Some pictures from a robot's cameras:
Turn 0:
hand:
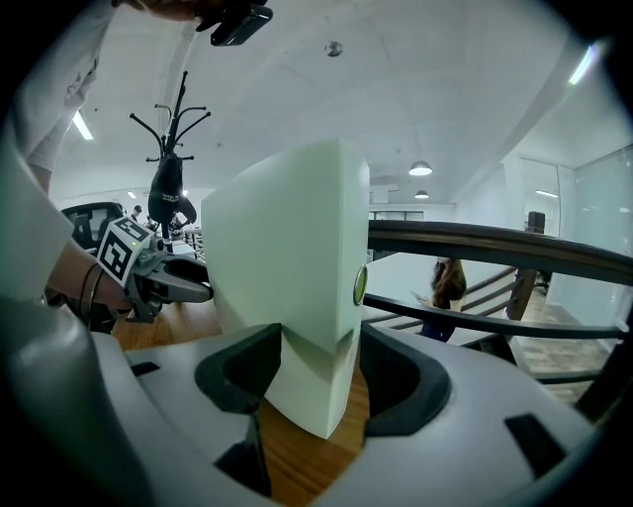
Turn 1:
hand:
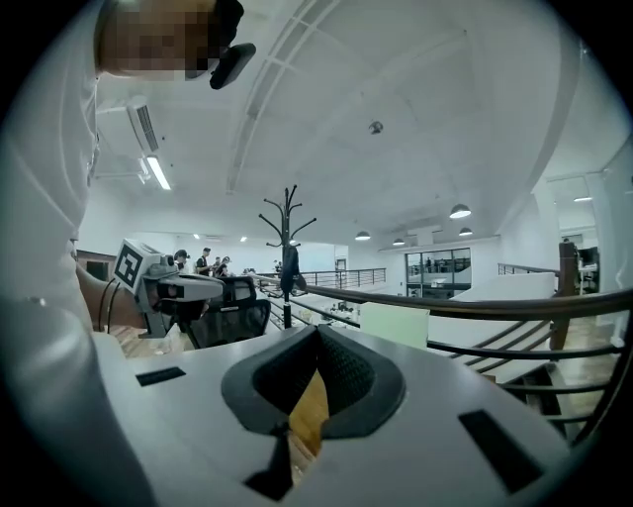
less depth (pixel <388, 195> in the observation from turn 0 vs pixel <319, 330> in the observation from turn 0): pixel <319, 330> in the observation from turn 0
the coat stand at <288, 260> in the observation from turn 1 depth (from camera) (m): 0.864
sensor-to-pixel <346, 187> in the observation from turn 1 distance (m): 4.170
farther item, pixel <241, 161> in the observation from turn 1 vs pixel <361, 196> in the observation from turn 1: pixel <361, 196> in the observation from turn 1
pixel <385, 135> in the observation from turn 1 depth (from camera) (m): 2.279
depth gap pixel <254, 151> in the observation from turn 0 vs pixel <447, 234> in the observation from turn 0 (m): 3.574
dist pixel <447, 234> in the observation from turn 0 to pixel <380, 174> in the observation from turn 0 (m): 6.376
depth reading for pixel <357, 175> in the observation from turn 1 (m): 3.632
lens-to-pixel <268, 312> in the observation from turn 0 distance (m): 0.109
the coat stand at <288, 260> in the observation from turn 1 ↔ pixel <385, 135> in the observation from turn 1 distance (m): 3.017
